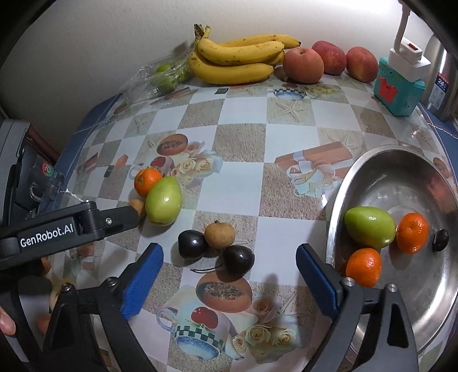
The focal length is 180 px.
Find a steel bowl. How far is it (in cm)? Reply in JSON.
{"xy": [372, 160], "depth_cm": 12.9}
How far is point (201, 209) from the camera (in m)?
0.187
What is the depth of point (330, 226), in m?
0.117
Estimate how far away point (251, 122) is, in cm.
21.9
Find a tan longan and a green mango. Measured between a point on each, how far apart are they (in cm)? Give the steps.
Tan longan: pixel (219, 234), depth ≈ 14.7 cm
Green mango: pixel (369, 226), depth ≈ 10.7 cm
Gap across the image ≈ 12.2 cm
Depth gap = 14.7 - 10.7 = 4.0 cm
Distance = √(gap across the image² + depth gap²) = √(12.2² + 4.0²) = 12.8 cm
